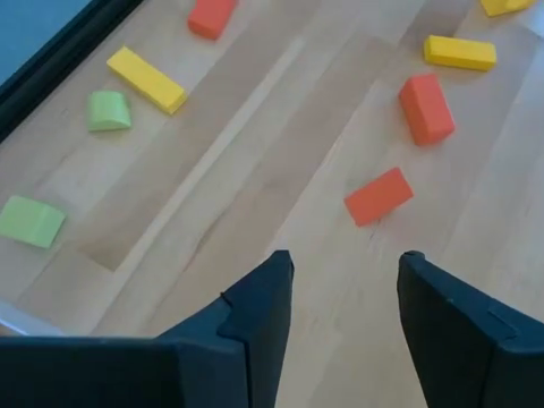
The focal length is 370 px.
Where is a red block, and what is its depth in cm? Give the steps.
Pixel: (379, 196)
Edges: (350, 215), (405, 181)
Size in pixels = sqrt((405 - 350)^2 + (215 - 181)^2) = 65 px
Physical size: about 5.8 cm
Depth = focal length * physical size / size in pixels = 370 * 5.8 / 65 = 33.0 cm
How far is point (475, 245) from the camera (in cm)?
34.8
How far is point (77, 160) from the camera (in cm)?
31.4
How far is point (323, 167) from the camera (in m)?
0.347
